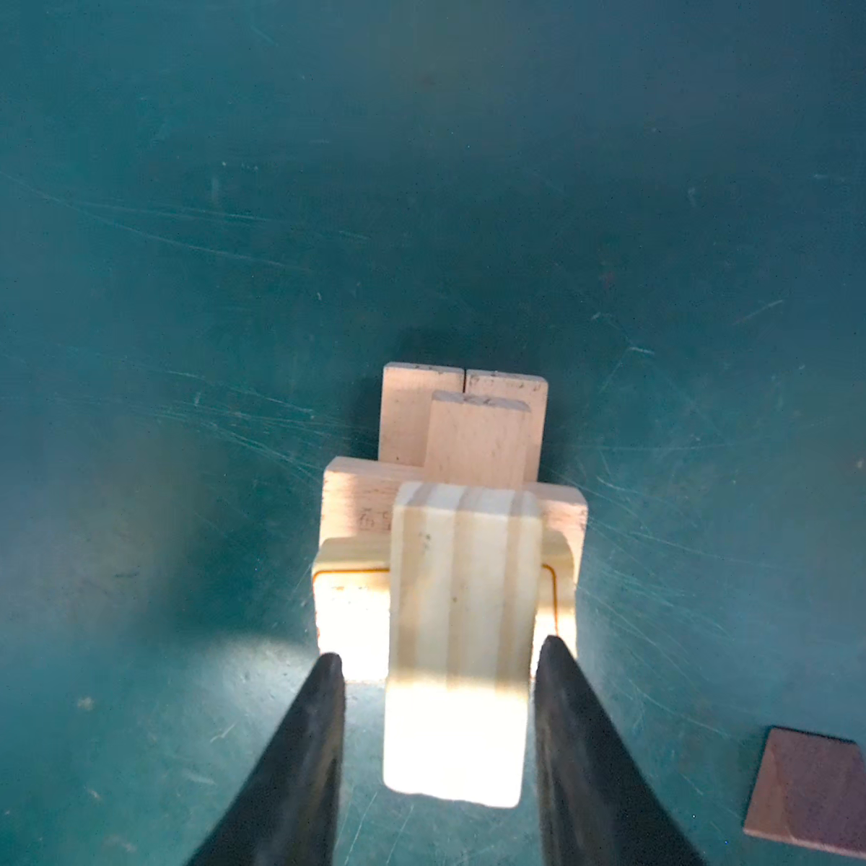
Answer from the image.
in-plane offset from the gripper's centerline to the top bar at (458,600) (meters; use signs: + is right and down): +0.01, -0.02
